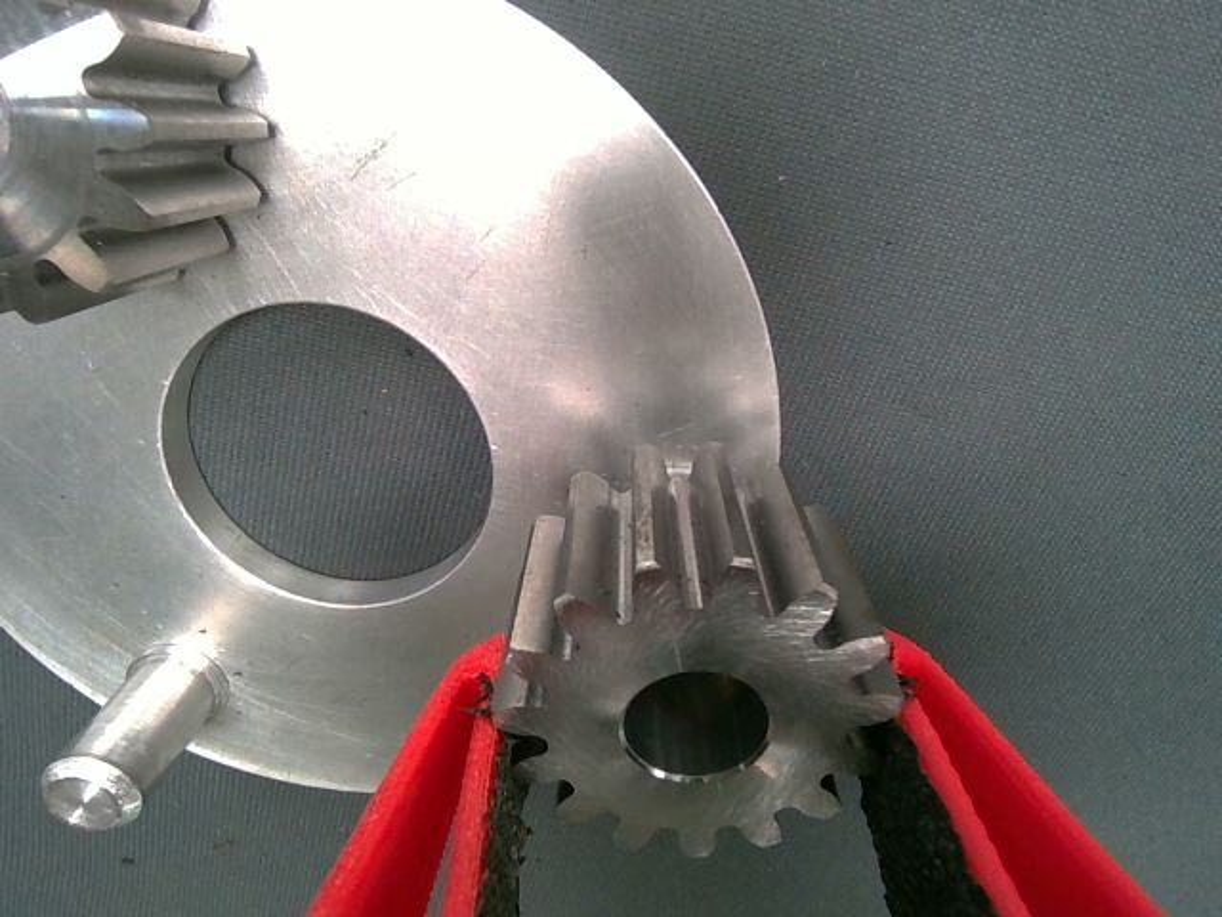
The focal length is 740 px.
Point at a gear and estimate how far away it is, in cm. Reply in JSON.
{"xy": [655, 663], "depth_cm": 7.2}
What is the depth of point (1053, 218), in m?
0.10
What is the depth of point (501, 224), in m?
0.10
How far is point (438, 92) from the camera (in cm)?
8.9
